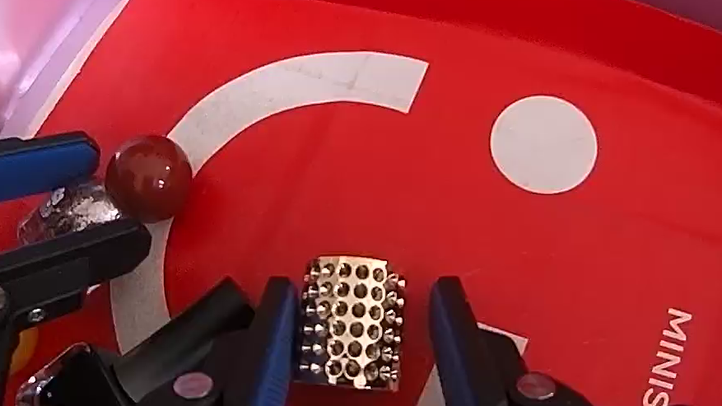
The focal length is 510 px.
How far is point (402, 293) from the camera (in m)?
0.117
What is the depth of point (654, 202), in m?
0.125
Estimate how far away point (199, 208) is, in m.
0.148
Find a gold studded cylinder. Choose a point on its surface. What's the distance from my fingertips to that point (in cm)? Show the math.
Where the fingertips would meet: at (365, 303), depth ~ 12.9 cm
Gold studded cylinder: at (352, 315), depth ~ 11.0 cm
Ahead = object depth - fingertip depth = 11.0 - 12.9 = -1.9 cm
Right of the fingertips ~ -0.3 cm
Down from the fingertips ~ -0.3 cm
Straight-line distance = sqrt(ahead**2 + right**2 + down**2) = sqrt((-1.9)**2 + (-0.3)**2 + (-0.3)**2) = 1.9 cm
